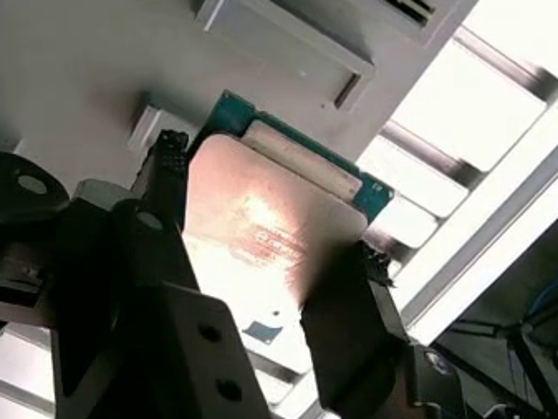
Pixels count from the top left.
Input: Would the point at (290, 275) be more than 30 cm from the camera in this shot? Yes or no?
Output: no
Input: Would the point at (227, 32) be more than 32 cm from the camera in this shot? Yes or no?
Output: no
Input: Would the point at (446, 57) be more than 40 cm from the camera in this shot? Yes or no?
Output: no
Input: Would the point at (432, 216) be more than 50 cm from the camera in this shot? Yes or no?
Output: no
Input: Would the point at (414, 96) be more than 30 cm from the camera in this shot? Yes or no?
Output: no
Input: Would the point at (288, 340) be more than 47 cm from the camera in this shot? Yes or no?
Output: no
